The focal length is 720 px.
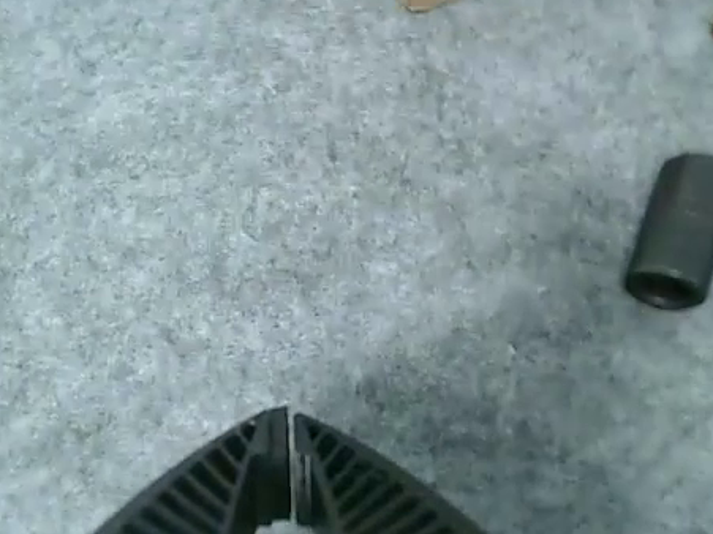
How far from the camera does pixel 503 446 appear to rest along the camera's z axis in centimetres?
14.9

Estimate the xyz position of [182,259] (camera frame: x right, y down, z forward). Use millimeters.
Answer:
(-42, -2, 171)

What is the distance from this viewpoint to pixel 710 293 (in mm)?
155

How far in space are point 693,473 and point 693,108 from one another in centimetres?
8.4

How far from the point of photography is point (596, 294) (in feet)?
0.52

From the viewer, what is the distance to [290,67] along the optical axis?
0.625 feet

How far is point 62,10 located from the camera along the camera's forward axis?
0.20 m

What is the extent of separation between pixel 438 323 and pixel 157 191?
7.7cm

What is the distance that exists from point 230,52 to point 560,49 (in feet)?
0.28

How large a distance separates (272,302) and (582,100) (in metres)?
0.09

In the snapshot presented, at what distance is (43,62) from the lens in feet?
0.65

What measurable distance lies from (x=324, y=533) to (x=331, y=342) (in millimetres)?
61

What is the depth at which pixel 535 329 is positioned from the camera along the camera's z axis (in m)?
0.16

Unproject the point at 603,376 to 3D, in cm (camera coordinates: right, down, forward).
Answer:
(5.2, 2.3, 15.3)

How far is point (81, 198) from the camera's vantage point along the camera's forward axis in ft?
0.59

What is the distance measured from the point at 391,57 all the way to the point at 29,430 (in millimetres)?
127

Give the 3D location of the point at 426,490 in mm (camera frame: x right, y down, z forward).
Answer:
(10, 33, 104)

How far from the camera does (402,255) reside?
0.549 feet
